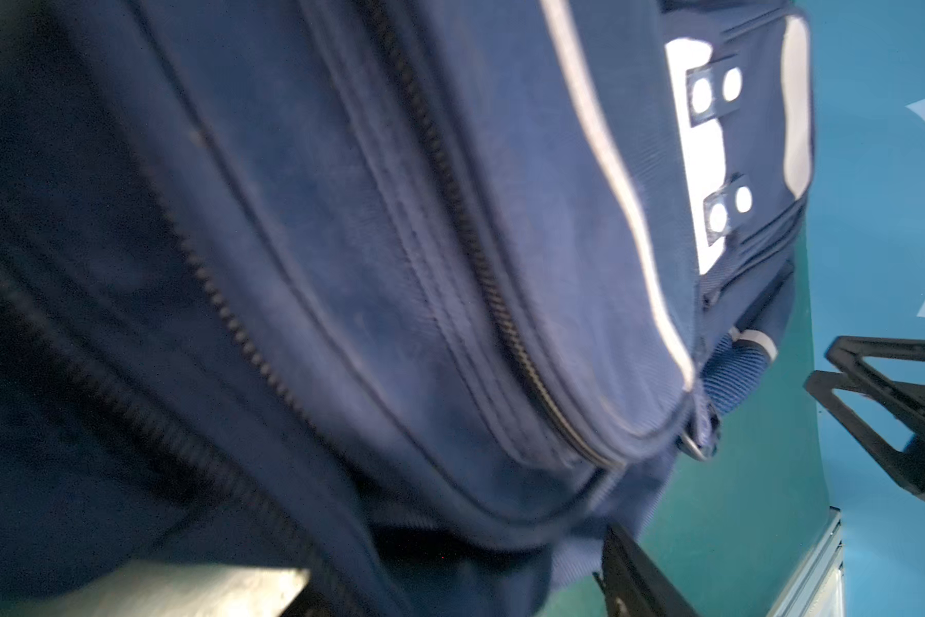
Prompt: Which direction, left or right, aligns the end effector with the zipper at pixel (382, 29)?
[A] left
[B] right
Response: [A] left

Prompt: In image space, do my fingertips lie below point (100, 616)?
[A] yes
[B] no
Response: [B] no

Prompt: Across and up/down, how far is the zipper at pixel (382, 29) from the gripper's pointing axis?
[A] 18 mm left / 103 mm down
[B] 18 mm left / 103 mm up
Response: [B] 18 mm left / 103 mm up

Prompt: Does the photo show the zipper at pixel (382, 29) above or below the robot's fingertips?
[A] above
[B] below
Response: [A] above

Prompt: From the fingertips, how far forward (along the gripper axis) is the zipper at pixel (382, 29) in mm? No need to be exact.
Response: 9 mm

